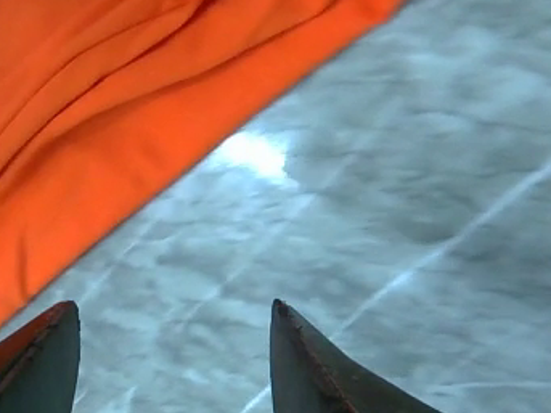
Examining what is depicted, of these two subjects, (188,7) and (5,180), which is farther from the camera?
(5,180)

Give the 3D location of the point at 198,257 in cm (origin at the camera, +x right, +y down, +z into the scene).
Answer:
(-2.9, 1.9, 23.1)

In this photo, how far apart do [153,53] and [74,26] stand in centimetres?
3.2

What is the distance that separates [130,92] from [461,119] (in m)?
0.105

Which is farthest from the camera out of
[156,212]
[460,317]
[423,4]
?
[156,212]

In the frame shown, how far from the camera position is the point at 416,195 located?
20.1cm

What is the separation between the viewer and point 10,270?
0.835 feet

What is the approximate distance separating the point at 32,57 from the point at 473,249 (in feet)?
0.541

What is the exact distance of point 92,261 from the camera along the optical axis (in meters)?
0.247

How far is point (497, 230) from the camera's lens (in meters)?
0.197

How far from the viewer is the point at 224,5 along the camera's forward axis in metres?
0.200

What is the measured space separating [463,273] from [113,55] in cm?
13.4

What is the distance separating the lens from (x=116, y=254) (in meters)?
0.242

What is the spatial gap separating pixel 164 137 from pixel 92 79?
3.2 cm

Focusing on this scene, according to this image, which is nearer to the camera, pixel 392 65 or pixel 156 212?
pixel 392 65

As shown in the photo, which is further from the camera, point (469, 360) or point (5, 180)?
point (5, 180)

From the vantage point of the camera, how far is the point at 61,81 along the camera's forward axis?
22.0 centimetres

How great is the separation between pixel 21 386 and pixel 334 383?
4.9cm

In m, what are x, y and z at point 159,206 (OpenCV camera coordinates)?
(-0.043, 0.000, 0.230)

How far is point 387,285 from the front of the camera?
211 mm

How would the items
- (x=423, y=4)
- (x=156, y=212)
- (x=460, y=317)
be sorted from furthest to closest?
(x=156, y=212) → (x=460, y=317) → (x=423, y=4)

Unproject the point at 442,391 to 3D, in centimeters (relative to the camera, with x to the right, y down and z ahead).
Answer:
(5.5, 6.2, 21.6)

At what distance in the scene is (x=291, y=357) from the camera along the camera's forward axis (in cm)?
11.0
